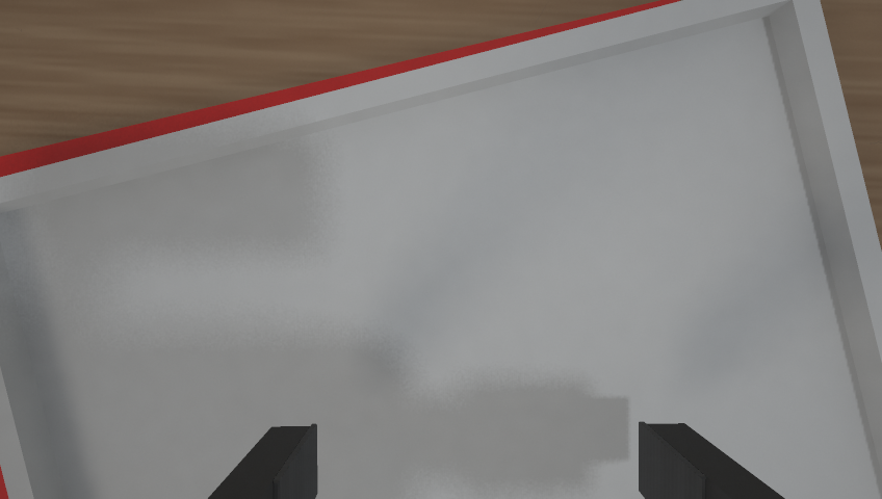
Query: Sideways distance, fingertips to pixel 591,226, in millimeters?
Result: 36 mm to the right
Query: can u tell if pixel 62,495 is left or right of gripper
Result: left
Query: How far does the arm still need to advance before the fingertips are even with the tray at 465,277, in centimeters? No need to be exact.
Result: about 2 cm
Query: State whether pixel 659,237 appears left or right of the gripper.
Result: right
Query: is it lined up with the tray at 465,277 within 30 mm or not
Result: no
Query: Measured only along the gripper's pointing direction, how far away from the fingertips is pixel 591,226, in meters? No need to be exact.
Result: about 0.02 m
